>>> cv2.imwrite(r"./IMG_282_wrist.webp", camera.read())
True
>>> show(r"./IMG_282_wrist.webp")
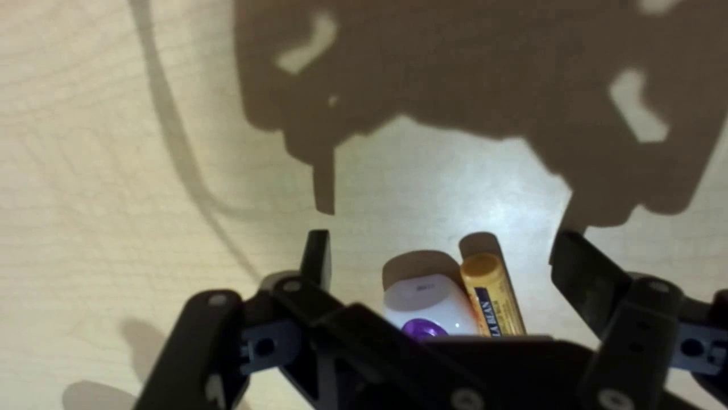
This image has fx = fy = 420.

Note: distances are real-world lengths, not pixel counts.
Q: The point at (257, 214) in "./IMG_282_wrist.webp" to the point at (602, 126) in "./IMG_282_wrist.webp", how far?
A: 13.5 cm.
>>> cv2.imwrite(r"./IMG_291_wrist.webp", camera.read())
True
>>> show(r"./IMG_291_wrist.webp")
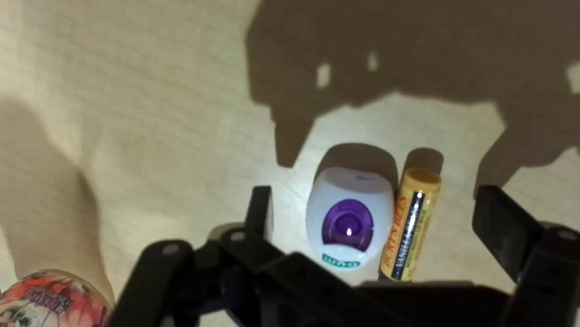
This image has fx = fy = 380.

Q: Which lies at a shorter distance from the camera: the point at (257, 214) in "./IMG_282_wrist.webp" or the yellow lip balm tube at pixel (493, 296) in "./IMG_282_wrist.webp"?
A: The yellow lip balm tube at pixel (493, 296) in "./IMG_282_wrist.webp".
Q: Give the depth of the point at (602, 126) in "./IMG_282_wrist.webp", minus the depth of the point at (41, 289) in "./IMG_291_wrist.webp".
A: -9.0 cm.
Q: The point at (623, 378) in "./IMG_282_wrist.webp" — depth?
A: 7.4 cm.
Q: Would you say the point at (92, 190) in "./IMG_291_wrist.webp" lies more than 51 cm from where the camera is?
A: No.
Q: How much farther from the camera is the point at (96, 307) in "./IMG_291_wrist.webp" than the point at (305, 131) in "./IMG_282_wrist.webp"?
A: 7.6 cm.
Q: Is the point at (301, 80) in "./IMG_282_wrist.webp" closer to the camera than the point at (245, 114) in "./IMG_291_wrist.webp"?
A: Yes.
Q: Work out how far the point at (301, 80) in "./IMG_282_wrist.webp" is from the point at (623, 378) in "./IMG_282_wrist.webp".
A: 12.5 cm.
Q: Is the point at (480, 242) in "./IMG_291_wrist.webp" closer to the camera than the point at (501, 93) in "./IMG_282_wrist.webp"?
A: No.
